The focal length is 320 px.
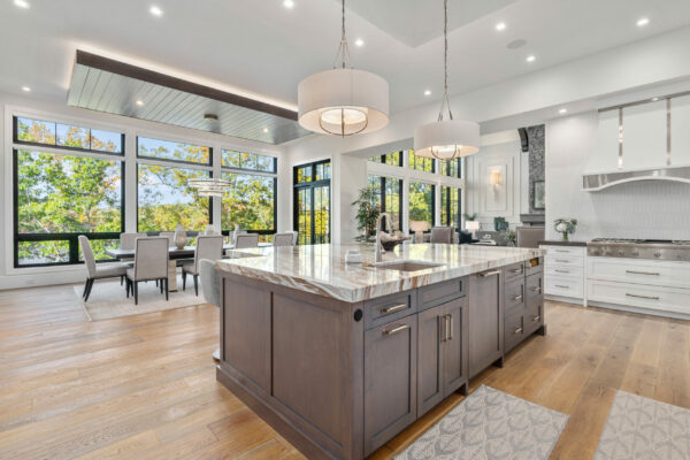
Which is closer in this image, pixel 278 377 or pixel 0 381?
pixel 278 377

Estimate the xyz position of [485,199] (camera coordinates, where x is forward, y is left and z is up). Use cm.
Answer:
(1178, -520, 113)

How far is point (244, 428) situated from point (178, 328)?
205 cm

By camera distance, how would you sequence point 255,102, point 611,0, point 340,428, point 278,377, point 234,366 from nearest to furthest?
point 340,428 < point 278,377 < point 234,366 < point 611,0 < point 255,102

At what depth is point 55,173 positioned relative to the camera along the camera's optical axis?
5.84 meters

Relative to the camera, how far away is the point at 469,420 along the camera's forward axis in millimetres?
1801

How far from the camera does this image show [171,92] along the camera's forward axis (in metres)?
4.77

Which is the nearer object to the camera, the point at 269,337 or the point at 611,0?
the point at 269,337

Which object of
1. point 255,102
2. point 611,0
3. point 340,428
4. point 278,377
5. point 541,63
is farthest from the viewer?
point 255,102

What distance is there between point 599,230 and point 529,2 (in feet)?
10.3

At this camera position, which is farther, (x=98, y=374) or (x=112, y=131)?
(x=112, y=131)

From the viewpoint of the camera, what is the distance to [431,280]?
1.67m

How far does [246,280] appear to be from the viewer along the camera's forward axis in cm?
196

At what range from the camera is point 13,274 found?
17.9 ft

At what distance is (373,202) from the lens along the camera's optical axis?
8289mm

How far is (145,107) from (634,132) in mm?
7133

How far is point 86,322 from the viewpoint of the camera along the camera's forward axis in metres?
3.60

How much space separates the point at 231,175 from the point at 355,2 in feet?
18.6

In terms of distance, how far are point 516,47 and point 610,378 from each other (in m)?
3.80

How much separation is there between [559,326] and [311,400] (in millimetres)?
3160

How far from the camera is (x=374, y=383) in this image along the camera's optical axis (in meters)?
1.43

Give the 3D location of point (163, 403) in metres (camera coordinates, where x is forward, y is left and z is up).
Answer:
(2.00, 1.13, -1.08)

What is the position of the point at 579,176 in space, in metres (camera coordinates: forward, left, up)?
(4.55, -3.34, 0.76)
